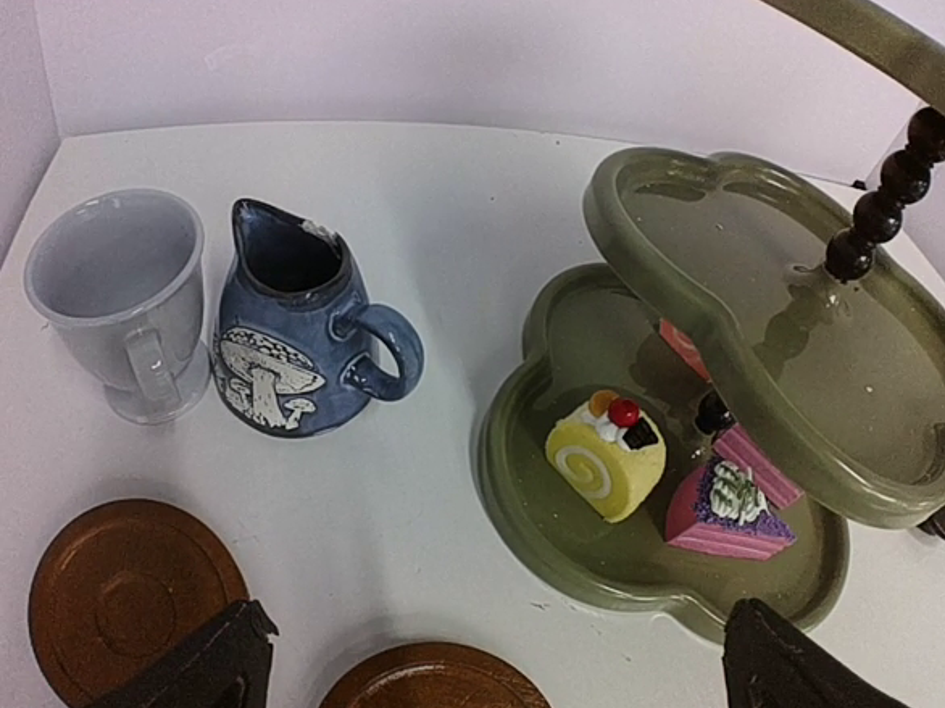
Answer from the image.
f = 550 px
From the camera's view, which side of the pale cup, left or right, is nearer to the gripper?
right
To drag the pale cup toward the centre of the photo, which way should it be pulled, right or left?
right
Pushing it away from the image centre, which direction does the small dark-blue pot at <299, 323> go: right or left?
left
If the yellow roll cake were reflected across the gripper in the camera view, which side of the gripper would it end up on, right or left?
left
